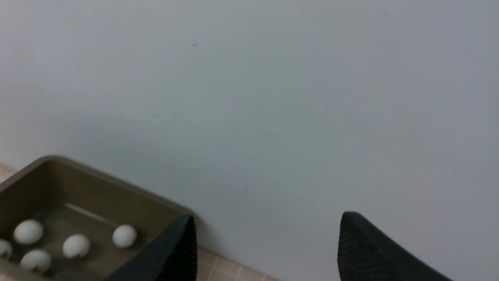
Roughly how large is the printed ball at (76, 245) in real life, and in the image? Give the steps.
Real size ≈ 3.8 cm
Edges: (76, 234), (76, 257)
Size in the image = 257 − 234 = 23 px
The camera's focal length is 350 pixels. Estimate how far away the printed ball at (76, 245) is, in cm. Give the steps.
Depth = focal length × real size ÷ size in the image = 350 × 3.8 ÷ 23 = 57.8 cm
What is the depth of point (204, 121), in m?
0.52
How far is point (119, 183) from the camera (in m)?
0.63
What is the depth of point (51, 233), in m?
0.62
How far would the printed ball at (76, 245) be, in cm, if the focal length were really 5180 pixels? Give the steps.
Depth = focal length × real size ÷ size in the image = 5180 × 3.8 ÷ 23 = 855.8 cm
